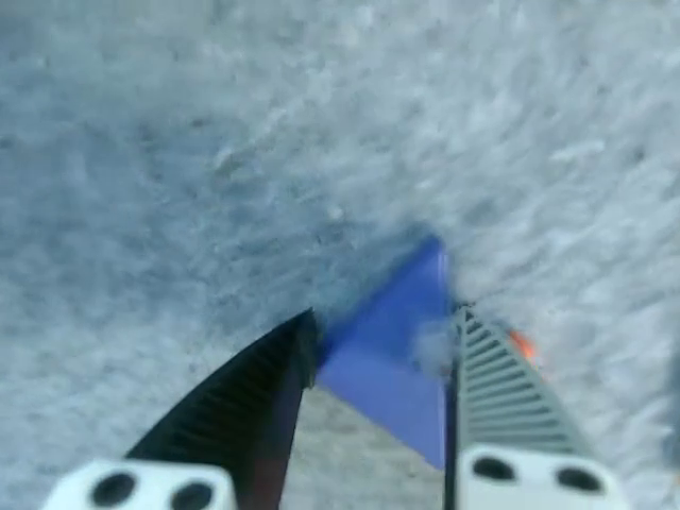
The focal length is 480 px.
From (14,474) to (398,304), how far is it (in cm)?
13.1

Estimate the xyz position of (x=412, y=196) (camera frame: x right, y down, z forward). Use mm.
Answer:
(16, -13, 105)

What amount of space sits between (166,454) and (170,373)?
49 mm

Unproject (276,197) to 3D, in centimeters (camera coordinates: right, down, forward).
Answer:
(-1.4, -1.3, 10.7)

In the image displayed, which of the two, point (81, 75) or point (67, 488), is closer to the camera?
point (67, 488)

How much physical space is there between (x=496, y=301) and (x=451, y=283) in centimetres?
1.2

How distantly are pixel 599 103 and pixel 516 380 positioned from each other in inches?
2.28

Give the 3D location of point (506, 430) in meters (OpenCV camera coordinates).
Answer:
(0.029, 0.030, 0.084)

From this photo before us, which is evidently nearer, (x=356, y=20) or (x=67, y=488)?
(x=67, y=488)

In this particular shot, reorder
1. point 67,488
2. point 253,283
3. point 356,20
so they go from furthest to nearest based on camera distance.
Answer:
point 253,283 → point 356,20 → point 67,488

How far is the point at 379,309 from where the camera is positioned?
11.3 cm

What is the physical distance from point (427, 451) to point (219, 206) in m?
0.084

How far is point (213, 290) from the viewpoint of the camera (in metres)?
0.118

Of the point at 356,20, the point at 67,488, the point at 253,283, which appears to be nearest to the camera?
the point at 67,488

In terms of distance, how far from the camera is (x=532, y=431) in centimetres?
8.3

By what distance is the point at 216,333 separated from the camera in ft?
0.403

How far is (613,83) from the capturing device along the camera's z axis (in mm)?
95

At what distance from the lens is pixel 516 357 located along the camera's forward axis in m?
0.102

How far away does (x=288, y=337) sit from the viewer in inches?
4.48

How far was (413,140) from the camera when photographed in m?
0.100

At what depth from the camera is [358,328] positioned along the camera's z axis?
11.5cm

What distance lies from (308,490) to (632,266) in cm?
10.8

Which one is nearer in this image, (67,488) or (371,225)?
(67,488)
